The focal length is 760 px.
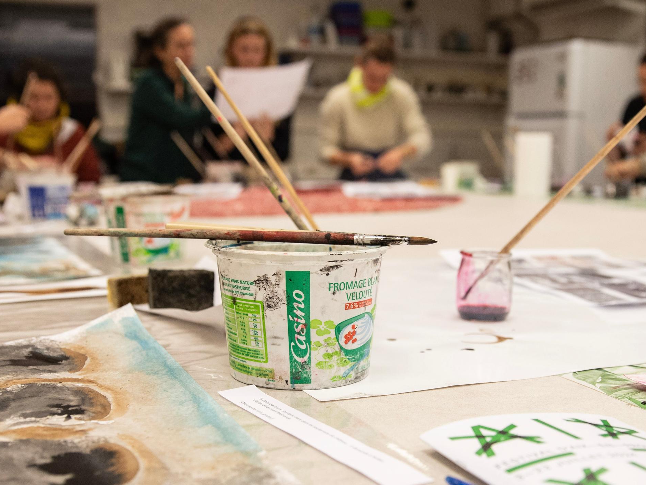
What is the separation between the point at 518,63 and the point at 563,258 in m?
5.30

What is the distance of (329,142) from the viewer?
3.70 meters

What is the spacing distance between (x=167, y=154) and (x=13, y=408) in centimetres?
263

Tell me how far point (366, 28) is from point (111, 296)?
6.05m

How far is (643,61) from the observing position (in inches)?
134

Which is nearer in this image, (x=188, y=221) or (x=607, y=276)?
(x=607, y=276)

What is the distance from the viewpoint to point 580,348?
2.46ft

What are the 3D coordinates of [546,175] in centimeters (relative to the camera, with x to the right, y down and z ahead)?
(78, -23, 265)

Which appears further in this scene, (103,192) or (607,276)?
(103,192)

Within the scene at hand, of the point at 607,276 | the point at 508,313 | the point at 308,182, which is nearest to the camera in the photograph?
the point at 508,313

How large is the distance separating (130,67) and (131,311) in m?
5.51

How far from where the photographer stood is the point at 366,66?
3606 mm

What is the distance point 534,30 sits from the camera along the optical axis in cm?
693

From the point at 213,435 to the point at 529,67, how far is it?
19.9 ft

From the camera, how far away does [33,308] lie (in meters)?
0.98

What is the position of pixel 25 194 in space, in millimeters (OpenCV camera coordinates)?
(-734, -112, 1922)

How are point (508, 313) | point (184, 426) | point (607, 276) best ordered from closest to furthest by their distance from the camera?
point (184, 426) → point (508, 313) → point (607, 276)

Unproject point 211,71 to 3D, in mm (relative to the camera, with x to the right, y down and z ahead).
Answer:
(-104, -159, 739)

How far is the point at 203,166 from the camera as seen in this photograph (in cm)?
313

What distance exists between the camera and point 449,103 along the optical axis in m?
7.19

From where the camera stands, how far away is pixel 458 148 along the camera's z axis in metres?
7.30

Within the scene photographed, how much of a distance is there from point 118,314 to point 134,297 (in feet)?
0.42

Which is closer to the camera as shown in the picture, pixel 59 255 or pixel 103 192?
pixel 59 255
